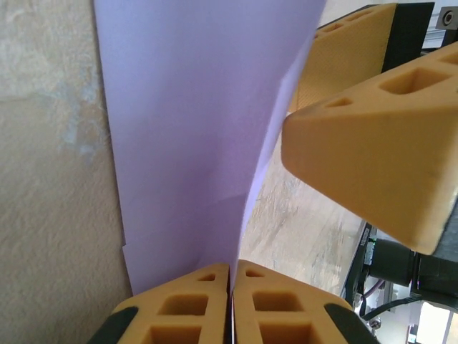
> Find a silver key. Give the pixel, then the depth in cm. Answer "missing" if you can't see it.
missing
